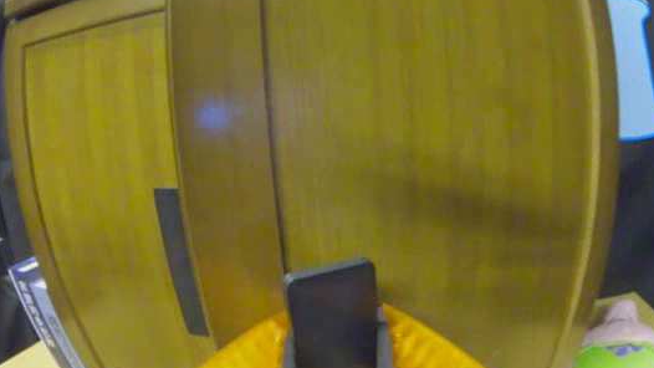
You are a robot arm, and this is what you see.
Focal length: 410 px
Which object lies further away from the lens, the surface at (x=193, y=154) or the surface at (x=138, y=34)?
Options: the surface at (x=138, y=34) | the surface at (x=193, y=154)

the surface at (x=138, y=34)

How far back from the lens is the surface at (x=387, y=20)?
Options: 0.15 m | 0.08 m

0.15 m

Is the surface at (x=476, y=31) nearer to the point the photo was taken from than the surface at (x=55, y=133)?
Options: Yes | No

Yes

